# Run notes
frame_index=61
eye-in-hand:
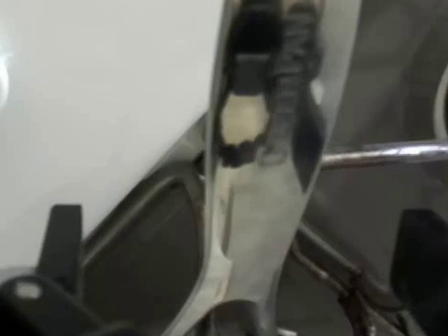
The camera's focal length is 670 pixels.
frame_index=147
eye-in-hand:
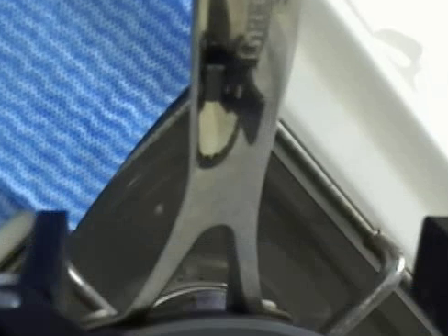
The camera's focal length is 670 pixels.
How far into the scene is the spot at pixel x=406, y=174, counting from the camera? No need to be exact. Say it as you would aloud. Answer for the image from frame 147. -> Thirty-two centimetres.
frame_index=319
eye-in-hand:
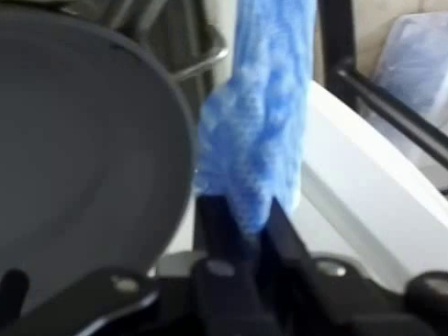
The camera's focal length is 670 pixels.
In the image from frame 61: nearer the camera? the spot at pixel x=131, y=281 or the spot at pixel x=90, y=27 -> The spot at pixel x=90, y=27.
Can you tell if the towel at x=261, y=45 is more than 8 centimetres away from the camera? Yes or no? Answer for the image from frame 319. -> Yes.
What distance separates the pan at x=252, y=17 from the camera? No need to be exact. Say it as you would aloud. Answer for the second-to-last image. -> Seventeen centimetres.
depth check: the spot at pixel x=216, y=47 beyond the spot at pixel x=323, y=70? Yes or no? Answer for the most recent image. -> No.
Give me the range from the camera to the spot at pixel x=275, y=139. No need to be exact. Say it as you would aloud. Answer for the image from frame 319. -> Sixteen centimetres.
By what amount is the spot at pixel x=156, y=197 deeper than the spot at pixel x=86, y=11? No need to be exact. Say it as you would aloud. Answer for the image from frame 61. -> Four centimetres.
